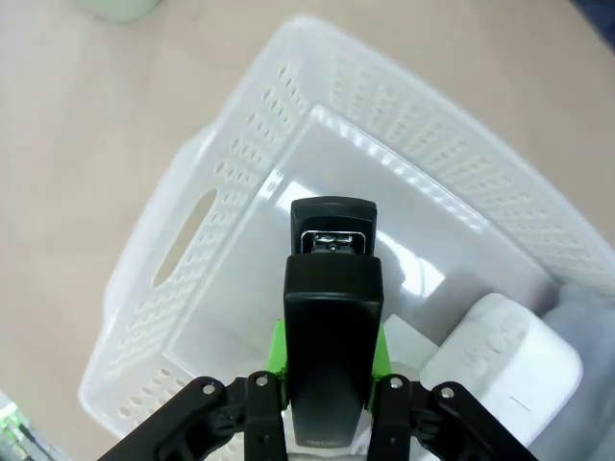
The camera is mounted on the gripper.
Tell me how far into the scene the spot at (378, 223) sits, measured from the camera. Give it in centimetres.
The depth is 18.2 centimetres.
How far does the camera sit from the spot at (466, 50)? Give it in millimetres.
Roughly 165 millimetres from the viewpoint.
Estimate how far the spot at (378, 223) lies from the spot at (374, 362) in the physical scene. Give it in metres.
~0.086 metres
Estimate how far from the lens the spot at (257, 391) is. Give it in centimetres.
I'd say 9.7 centimetres.
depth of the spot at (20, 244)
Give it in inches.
The spot at (20, 244) sits about 9.6 inches away.
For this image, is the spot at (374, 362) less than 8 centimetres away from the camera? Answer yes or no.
no
